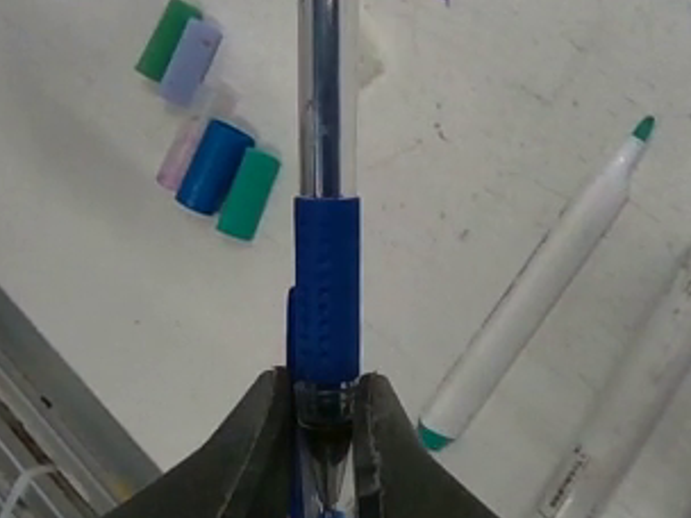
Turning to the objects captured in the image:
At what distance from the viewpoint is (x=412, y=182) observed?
0.914 feet

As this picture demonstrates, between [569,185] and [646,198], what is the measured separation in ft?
0.073

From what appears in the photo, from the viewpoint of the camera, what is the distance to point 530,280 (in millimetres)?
245

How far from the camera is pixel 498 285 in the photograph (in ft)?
0.856

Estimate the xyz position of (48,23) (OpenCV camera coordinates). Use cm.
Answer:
(-12.3, -9.7, 37.4)

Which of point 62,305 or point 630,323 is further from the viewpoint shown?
point 62,305

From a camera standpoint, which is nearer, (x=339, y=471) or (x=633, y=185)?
(x=339, y=471)

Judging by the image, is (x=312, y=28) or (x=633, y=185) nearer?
(x=312, y=28)

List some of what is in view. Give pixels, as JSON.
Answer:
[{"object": "clear blue pen", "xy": [323, 12]}]

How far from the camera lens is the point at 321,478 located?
0.147 m

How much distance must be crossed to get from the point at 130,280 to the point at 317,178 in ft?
0.705

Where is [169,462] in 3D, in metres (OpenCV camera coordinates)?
(-0.063, 0.073, 0.320)

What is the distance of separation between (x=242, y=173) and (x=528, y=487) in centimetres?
13.7

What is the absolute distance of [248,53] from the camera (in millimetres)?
318

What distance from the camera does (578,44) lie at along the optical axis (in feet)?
0.838

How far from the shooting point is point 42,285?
36.2 centimetres

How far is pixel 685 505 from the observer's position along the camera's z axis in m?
0.227

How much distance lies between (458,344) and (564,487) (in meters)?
0.055
